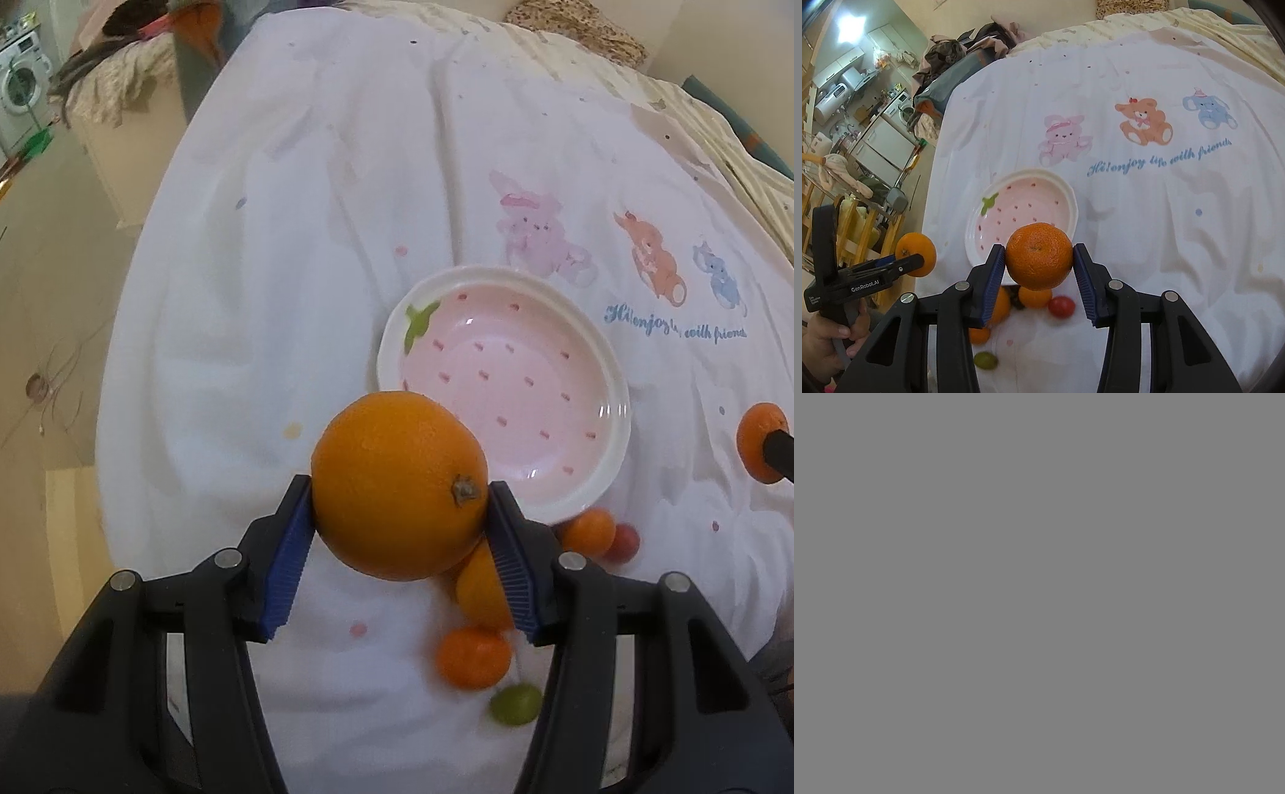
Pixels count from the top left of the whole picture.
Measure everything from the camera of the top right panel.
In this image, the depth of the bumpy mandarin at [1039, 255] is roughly 0.107 m.
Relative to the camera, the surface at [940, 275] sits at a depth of 0.300 m.
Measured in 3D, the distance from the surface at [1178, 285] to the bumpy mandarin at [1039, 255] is 0.185 m.
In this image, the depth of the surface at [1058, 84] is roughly 0.483 m.
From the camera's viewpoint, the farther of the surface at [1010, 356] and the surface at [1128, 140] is the surface at [1128, 140].
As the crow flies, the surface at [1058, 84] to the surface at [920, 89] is 0.657 m.
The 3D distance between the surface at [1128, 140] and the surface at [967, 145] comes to 0.387 m.
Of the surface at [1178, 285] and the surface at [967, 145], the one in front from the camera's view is the surface at [1178, 285].
